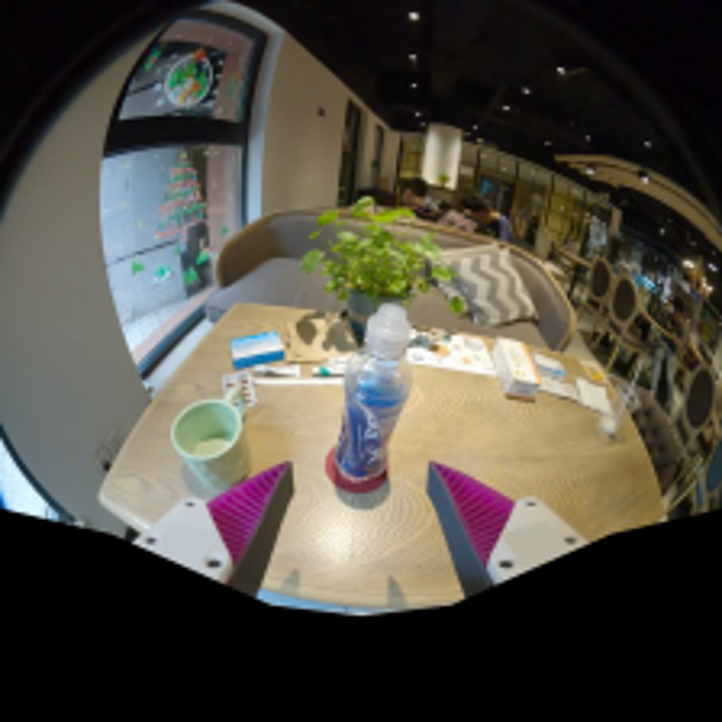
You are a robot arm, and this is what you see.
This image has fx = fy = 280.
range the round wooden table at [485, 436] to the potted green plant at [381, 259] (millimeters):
386
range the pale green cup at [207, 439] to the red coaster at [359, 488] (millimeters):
237
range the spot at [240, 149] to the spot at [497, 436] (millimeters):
1957
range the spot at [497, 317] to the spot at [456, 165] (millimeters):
4440
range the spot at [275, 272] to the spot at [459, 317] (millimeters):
954
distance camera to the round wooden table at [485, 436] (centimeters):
44.8
